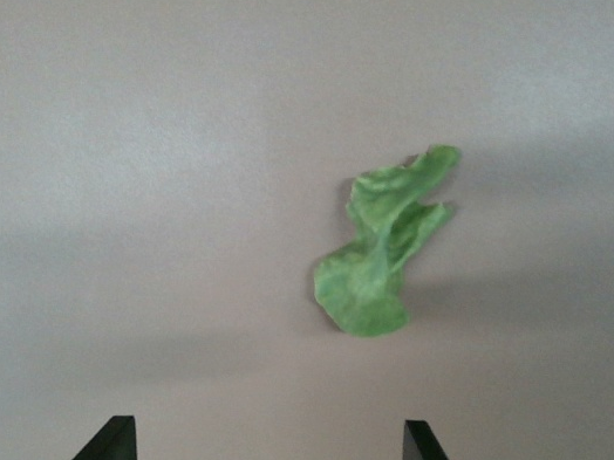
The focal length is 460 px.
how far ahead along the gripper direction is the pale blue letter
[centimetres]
not found

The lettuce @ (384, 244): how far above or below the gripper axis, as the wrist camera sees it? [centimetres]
up by 6.9 cm

